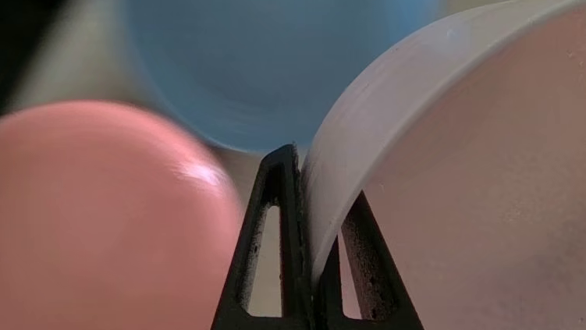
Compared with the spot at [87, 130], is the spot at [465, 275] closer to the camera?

yes

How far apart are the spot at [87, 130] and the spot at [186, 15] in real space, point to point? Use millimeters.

99

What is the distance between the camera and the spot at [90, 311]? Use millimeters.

335

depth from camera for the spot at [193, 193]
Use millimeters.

344

